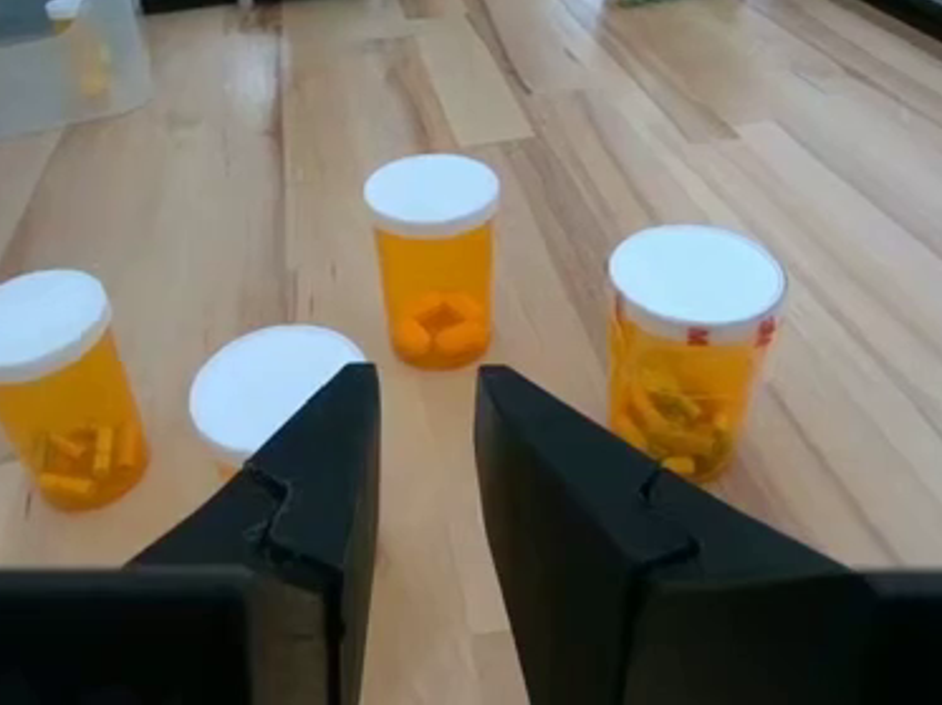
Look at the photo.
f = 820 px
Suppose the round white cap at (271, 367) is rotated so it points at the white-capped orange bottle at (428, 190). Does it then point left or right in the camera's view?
Right
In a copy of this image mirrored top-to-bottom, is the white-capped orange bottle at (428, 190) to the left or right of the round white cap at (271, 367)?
Right
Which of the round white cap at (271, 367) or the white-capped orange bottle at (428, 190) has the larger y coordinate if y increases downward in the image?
The round white cap
